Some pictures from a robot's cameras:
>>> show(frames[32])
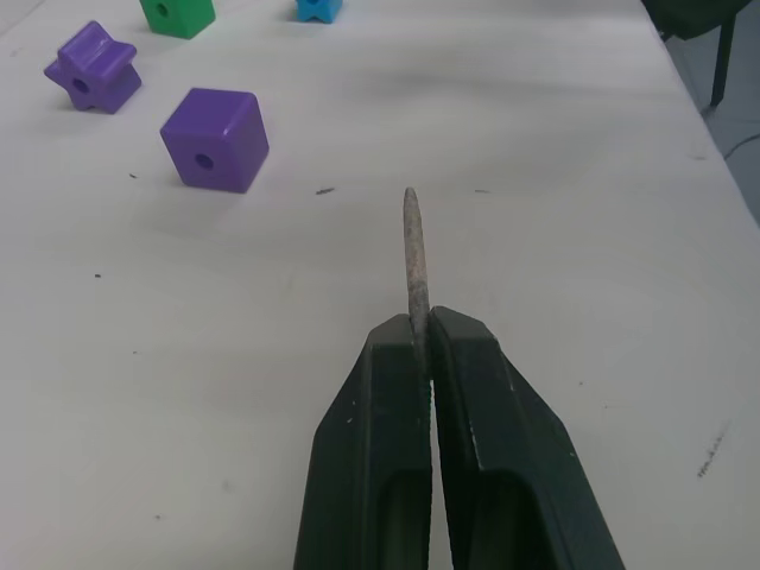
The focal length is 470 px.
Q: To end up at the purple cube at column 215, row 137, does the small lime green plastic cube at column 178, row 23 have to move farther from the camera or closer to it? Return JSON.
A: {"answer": "closer"}
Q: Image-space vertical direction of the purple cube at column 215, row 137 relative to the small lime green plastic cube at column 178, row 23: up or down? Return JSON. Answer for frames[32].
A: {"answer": "down"}
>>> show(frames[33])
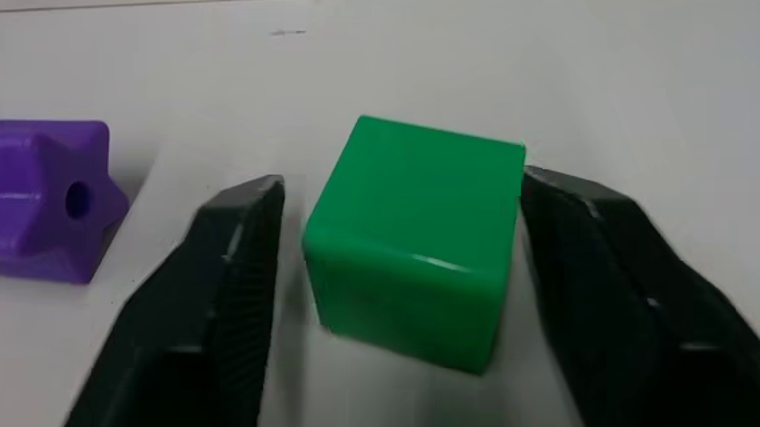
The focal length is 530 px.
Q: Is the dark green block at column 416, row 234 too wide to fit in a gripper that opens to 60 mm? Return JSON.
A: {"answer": false}
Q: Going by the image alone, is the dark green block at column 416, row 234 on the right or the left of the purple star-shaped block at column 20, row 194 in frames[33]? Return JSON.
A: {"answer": "right"}
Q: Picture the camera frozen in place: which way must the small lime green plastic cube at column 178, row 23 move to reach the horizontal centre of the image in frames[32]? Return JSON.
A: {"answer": "right"}
